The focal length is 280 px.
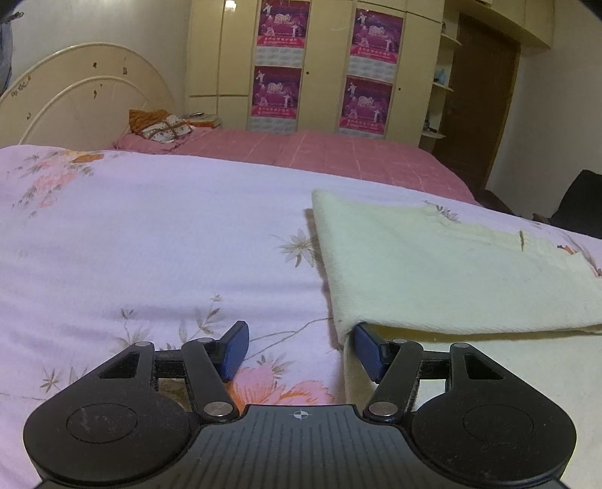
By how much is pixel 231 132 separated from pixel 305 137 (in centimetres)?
53.7

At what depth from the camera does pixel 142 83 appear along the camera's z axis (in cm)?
128.1

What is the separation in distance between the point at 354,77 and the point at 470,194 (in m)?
1.42

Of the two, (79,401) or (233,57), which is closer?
(79,401)

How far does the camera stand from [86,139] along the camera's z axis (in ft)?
3.23

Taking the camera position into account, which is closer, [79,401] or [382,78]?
[79,401]

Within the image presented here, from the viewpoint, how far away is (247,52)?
69.62 inches

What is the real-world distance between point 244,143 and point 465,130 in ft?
8.00

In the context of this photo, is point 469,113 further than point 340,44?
Yes

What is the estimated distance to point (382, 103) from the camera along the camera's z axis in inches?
78.41

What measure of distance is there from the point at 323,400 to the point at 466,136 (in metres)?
3.31

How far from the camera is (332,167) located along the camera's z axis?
1112 millimetres

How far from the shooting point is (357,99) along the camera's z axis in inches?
78.35

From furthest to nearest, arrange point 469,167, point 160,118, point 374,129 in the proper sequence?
point 469,167 > point 374,129 > point 160,118

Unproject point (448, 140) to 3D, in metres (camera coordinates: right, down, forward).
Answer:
(1.554, -1.336, 2.542)

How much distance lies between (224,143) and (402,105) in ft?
5.00

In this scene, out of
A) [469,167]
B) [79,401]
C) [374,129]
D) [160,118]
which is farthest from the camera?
[469,167]

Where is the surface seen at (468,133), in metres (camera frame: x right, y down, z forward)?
(1.797, -1.439, 2.471)

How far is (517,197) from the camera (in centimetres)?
242.8

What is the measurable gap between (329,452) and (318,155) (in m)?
1.29

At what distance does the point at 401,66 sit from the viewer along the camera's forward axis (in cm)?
177.3

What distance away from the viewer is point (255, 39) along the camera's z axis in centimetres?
169.3

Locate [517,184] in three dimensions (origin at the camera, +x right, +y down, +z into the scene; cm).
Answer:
(239.3, -90.5, 240.9)
